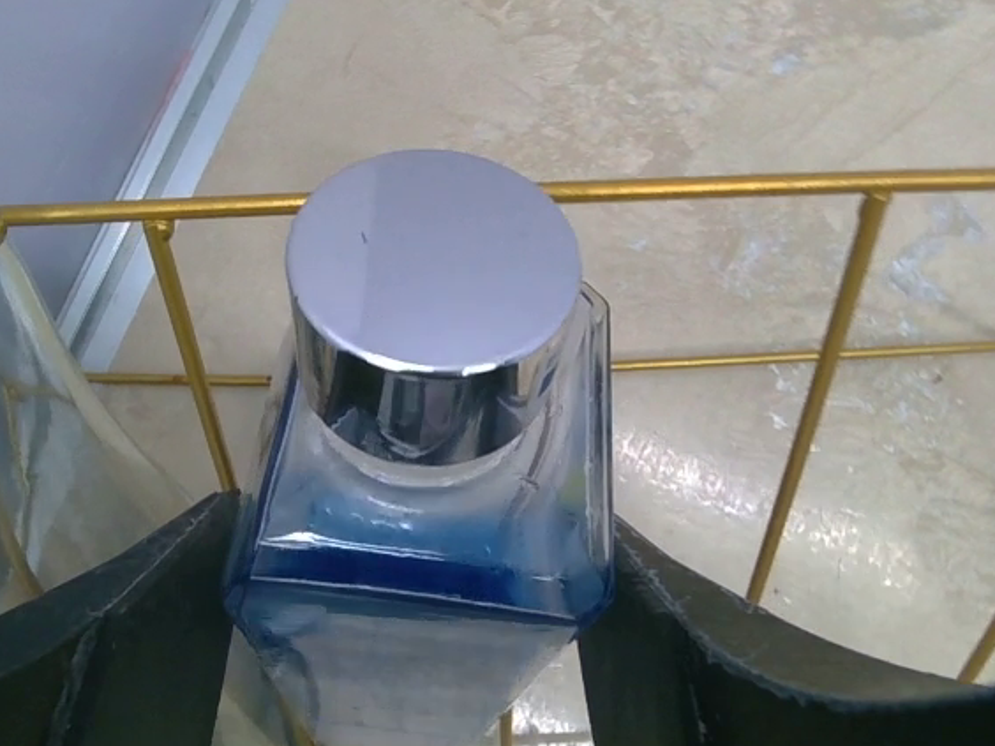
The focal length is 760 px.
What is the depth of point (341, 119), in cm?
38.6
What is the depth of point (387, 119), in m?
0.385
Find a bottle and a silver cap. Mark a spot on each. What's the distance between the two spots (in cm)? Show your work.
Bottle: pixel (420, 566), depth ≈ 10.1 cm
Silver cap: pixel (431, 240), depth ≈ 8.9 cm
Offset across the image ≈ 4.1 cm
Depth offset = 10.1 - 8.9 = 1.2 cm
Straight-line distance = √(offset across the image² + depth offset²) = √(4.1² + 1.2²) = 4.3 cm
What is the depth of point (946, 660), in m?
0.351
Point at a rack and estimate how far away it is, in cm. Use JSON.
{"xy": [877, 187], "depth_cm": 16.7}
